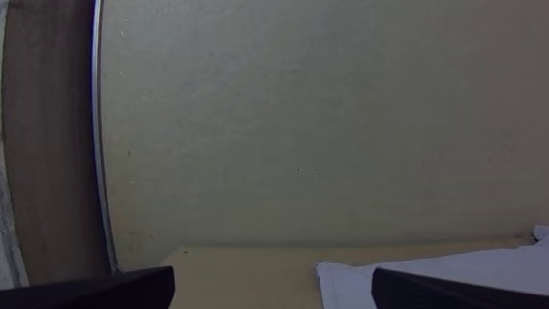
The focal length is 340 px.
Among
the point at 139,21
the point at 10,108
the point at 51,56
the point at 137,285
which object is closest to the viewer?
the point at 137,285

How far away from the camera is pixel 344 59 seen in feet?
1.782

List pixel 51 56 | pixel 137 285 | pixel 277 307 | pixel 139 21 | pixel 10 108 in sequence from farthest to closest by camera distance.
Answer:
pixel 139 21 > pixel 51 56 > pixel 10 108 > pixel 277 307 > pixel 137 285

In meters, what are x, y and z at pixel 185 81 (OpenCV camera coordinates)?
(-0.156, -0.131, 0.570)

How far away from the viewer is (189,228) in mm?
602

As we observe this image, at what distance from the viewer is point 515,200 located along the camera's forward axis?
52.5cm

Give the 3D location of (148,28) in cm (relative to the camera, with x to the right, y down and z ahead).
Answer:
(-23.1, -24.0, 56.3)

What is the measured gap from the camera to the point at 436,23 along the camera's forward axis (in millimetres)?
519

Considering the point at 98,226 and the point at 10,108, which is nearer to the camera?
the point at 10,108

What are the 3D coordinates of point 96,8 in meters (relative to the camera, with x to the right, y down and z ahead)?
(-0.350, -0.301, 0.553)

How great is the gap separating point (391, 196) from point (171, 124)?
0.408 m

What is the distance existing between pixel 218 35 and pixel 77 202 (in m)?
0.415

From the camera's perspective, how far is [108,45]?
0.574m

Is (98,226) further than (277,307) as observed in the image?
Yes

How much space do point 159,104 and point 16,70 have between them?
0.886 ft

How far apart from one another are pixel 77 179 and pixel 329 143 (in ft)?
1.582

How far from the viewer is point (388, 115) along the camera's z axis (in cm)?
54.5

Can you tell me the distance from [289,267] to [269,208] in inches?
6.47

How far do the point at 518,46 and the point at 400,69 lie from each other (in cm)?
26.9

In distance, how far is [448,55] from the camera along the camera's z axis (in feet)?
1.713

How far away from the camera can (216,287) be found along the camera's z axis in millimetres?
381

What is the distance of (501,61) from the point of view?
0.508m
